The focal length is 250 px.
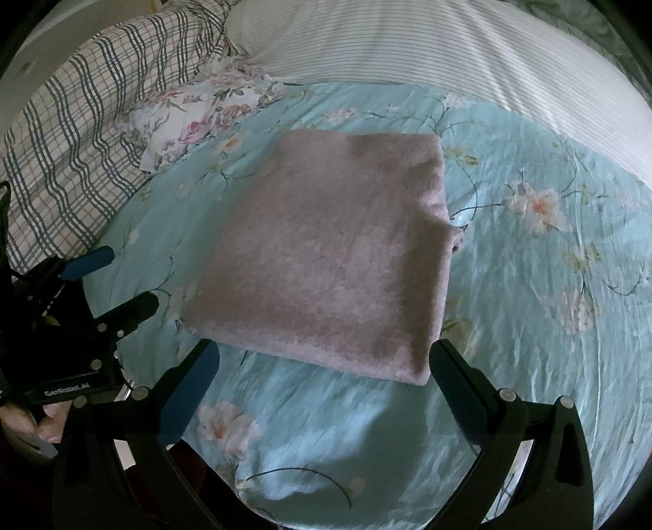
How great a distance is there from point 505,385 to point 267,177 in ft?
1.04

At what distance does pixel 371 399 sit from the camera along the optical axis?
169 millimetres

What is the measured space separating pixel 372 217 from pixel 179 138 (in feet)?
1.83

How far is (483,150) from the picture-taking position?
30.7cm

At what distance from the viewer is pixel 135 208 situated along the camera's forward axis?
0.41 m

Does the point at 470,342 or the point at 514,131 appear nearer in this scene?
the point at 470,342

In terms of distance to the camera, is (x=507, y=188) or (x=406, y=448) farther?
(x=507, y=188)

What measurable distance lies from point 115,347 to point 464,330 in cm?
25.4

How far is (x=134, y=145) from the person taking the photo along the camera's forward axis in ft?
1.46

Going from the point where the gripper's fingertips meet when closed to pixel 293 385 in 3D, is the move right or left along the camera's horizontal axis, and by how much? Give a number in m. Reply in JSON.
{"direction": "left", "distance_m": 0.026}

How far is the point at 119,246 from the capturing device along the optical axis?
1.140 feet

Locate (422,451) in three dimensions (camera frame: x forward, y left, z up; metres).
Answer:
(0.130, -0.067, -0.124)

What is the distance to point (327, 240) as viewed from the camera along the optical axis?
207mm

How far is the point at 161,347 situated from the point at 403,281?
0.810ft

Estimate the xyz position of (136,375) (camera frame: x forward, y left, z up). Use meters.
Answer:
(0.207, 0.214, -0.119)

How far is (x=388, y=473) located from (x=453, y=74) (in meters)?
0.63

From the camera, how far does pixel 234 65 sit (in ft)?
1.83

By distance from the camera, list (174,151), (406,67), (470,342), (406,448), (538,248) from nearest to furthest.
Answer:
(406,448), (470,342), (538,248), (406,67), (174,151)

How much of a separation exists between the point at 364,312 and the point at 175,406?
0.14m

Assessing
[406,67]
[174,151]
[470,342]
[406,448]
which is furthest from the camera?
[174,151]

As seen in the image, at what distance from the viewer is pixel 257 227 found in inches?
9.04

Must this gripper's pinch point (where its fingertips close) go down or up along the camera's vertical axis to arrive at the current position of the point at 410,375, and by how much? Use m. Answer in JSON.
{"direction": "down", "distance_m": 0.035}

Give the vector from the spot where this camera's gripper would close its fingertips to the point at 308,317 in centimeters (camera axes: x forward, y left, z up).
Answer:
(5.3, 1.3, 0.2)

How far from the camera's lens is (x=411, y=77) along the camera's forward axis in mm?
406

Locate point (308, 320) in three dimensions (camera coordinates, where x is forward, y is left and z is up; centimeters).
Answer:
(18.1, 1.2, -3.7)

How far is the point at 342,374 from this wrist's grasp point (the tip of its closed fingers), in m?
0.07

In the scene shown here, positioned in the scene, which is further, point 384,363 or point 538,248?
point 538,248
